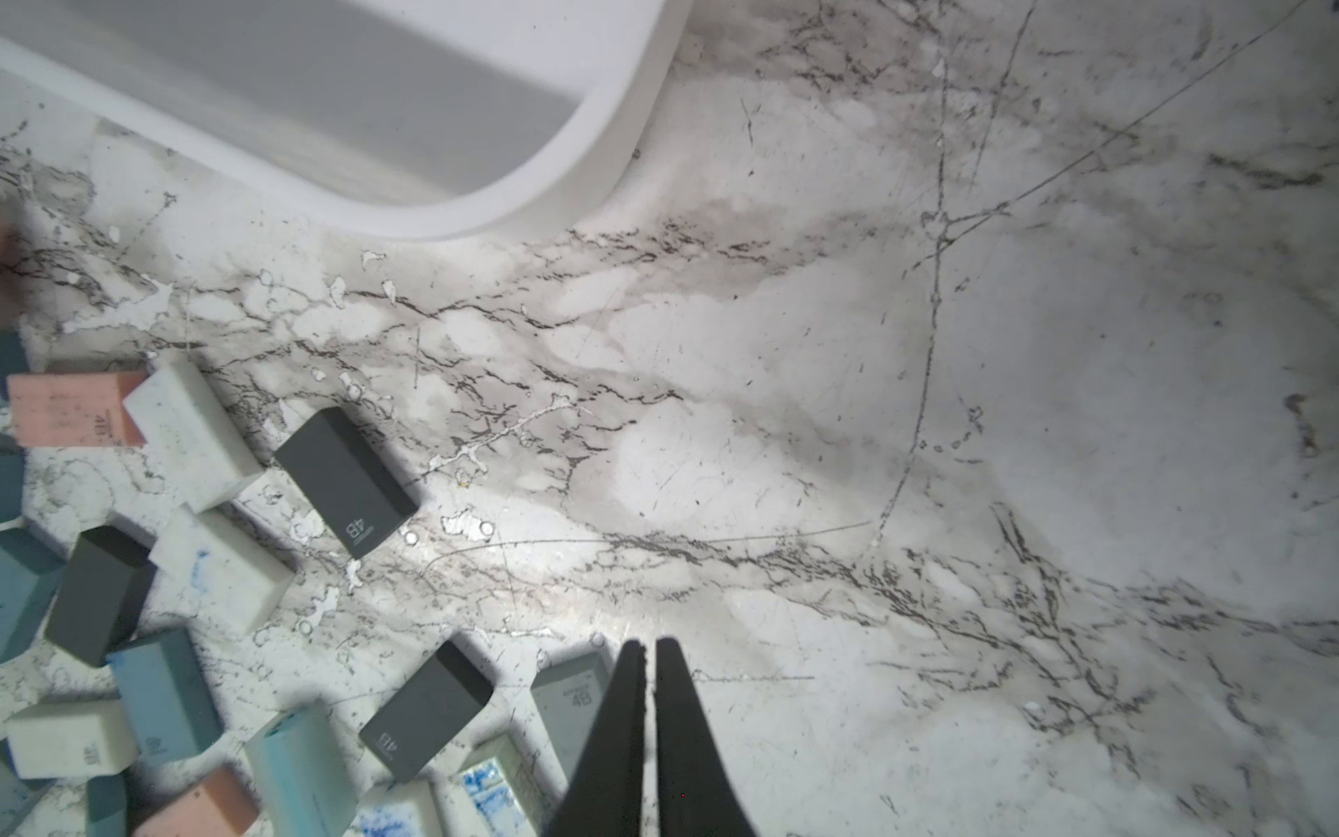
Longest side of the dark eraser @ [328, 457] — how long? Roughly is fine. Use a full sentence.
The overall length of the dark eraser @ [328, 457] works out to 2 inches.
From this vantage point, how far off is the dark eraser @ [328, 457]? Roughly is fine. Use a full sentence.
Relative to the camera, the dark eraser @ [328, 457] sits at a depth of 6 inches.
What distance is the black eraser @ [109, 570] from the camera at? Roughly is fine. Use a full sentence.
The distance between the camera and the black eraser @ [109, 570] comes out to 7 inches.
